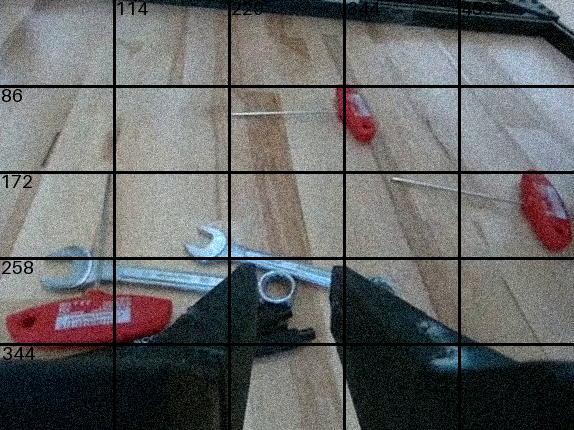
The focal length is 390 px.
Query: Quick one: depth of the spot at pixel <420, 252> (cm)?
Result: That's 26.2 cm.
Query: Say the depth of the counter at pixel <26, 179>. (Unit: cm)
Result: It's roughly 24.6 cm from the lens.
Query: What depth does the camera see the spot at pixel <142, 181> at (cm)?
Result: The camera is 26.3 cm from the spot at pixel <142, 181>.
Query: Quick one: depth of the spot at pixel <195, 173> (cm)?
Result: Estimated at 27.6 cm.
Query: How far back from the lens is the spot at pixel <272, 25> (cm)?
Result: About 46.0 cm.
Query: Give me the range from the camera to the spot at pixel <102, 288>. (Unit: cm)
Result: Somewhere near 20.4 cm.
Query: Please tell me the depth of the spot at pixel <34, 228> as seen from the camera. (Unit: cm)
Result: Around 22.2 cm.
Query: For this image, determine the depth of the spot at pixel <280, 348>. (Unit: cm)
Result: Estimated at 19.6 cm.
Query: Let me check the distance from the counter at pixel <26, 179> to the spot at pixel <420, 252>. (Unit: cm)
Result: They're about 26.7 cm apart.
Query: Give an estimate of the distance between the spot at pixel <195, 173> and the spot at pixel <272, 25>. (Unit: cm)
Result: It comes to 27.2 cm.
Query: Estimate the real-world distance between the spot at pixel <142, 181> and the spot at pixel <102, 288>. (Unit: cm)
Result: Approximately 8.7 cm.
